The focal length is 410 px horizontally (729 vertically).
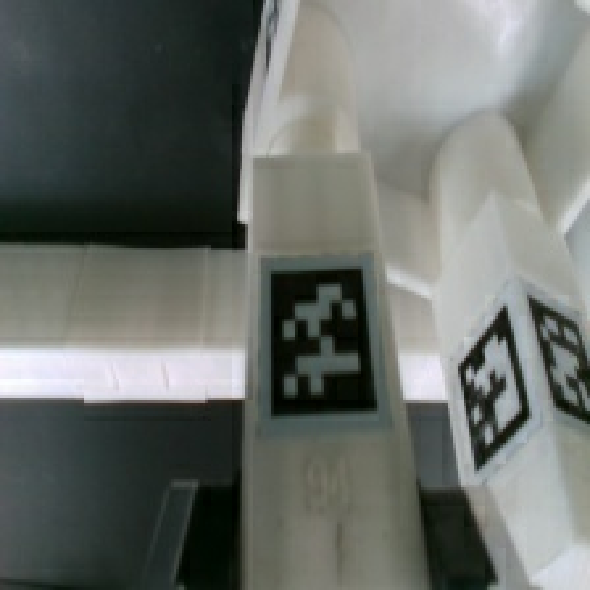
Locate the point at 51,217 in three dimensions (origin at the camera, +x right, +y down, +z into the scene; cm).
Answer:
(-10.1, -1.7, 17.1)

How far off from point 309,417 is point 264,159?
0.135 feet

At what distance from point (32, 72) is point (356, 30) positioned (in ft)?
0.358

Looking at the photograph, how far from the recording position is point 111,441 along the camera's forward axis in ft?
0.822

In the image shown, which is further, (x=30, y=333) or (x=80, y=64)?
(x=30, y=333)

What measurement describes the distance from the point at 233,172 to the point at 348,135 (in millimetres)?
58

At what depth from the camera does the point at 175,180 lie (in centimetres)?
16.3

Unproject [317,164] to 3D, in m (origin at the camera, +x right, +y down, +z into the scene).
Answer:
(0.005, -0.018, 0.105)

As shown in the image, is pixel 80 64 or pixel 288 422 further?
pixel 80 64

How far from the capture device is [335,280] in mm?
81

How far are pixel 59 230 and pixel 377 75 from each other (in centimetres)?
13.3

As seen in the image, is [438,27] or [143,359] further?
[143,359]

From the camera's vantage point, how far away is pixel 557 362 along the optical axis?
0.374 ft

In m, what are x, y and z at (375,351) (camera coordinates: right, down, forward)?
(0.014, 0.006, 0.075)

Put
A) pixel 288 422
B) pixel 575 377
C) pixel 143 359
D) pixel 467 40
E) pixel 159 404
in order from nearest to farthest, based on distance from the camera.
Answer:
pixel 288 422 → pixel 575 377 → pixel 467 40 → pixel 143 359 → pixel 159 404

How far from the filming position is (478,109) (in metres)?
0.150

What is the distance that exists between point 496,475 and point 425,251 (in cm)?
5.5

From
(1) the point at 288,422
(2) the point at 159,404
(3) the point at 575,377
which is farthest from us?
(2) the point at 159,404

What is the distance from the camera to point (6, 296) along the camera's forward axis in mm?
167

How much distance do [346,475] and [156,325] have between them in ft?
0.374

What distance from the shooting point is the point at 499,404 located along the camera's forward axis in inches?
4.64

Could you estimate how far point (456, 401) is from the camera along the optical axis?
0.133 m

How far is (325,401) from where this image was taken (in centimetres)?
7.1
